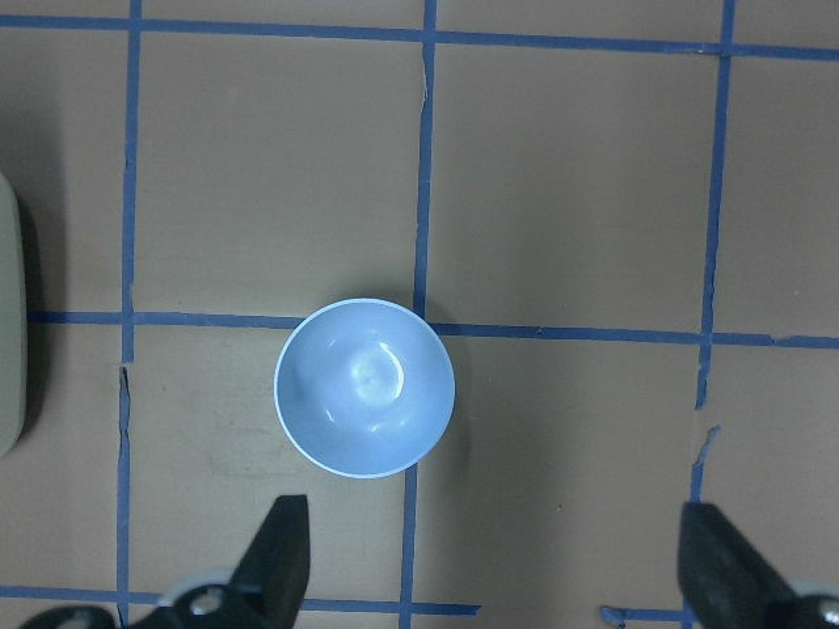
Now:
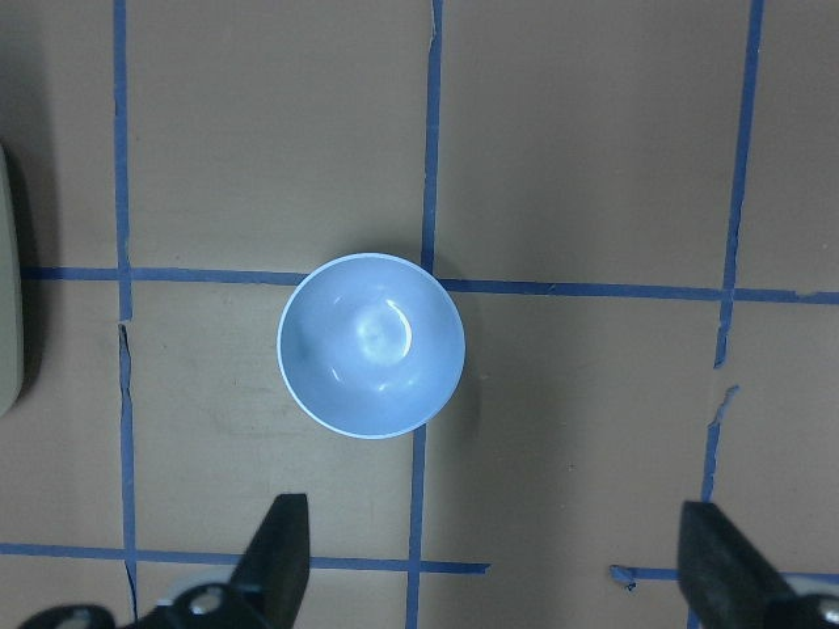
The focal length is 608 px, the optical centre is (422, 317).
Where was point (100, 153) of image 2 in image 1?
[108, 204]
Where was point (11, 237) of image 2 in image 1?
[20, 282]
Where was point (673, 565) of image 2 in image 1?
[662, 606]
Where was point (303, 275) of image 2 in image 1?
[300, 319]
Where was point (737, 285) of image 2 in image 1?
[715, 329]
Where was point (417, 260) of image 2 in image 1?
[409, 305]
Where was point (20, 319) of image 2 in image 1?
[24, 361]
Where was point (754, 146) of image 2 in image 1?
[726, 199]
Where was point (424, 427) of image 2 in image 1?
[415, 467]
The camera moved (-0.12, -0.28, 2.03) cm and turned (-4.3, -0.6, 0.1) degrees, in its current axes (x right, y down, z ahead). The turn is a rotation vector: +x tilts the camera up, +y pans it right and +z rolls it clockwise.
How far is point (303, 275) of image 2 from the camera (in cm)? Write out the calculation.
Match in image 1: (300, 319)
Lens distortion: small
Corrected for the turn = (300, 319) rotated by (4.3, 0.6, -0.1) degrees = (306, 274)
Shift in x = 306 - 303 = 3 px, too small to triangulate
Depth: about 49.0 cm
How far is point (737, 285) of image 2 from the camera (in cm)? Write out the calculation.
Match in image 1: (715, 329)
Lens distortion: small
Corrected for the turn = (715, 329) rotated by (4.3, 0.6, -0.1) degrees = (723, 283)
Shift in x = 723 - 737 = -14 px
Pixels from centre = 723 - 422 = 301 px
Depth = (focal length * move right - pixels from centre * move ahead) / shift = (608 * (-0.12) - 301 * 2.03) / (-14) = (-72.96 - 611.03) / (-14) = -683.99 / (-14) = 48.9 cm
